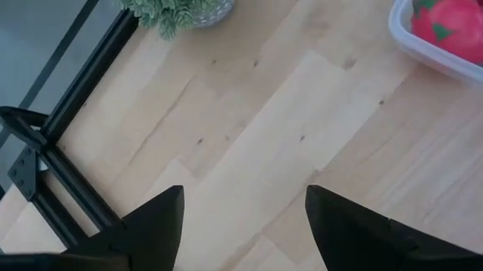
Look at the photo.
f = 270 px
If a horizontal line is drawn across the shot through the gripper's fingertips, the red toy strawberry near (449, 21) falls above it.
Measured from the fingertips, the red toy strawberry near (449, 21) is 23.8 centimetres away.
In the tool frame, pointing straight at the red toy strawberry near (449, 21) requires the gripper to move up.
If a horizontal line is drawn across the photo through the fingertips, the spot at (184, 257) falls below it.
